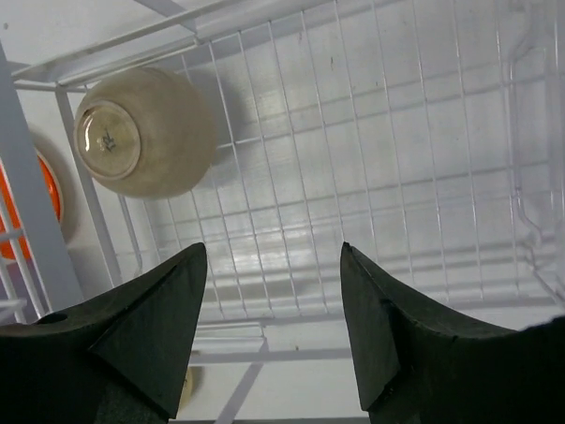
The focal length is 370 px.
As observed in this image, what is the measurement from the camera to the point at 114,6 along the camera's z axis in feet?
1.174

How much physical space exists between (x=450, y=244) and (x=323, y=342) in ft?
0.549

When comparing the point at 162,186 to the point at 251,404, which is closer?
the point at 162,186

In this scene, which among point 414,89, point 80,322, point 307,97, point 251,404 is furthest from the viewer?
point 251,404

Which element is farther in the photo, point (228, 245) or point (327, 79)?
point (228, 245)

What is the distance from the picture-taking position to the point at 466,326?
0.071 meters

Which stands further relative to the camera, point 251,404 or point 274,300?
point 251,404

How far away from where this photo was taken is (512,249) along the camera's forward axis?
324 mm

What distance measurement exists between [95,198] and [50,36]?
181mm

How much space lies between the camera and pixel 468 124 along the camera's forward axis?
1.009ft

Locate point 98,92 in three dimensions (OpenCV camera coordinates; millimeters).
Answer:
(-137, -90, 273)

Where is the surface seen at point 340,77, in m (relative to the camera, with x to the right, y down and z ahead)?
(0.051, -0.119, 0.323)

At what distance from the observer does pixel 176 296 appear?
4.40 inches

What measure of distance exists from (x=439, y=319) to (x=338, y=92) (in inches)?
11.14

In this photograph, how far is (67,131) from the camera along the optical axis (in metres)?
0.348

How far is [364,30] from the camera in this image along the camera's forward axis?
309 mm

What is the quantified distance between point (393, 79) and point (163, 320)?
0.940ft

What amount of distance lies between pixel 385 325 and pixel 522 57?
0.302m

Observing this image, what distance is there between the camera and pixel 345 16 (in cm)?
31.0

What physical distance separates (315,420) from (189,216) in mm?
277

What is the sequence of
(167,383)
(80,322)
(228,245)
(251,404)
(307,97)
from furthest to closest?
(251,404), (228,245), (307,97), (167,383), (80,322)

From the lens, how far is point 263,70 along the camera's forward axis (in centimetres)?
33.8

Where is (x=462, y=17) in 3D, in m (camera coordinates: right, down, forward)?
(0.144, -0.156, 0.289)
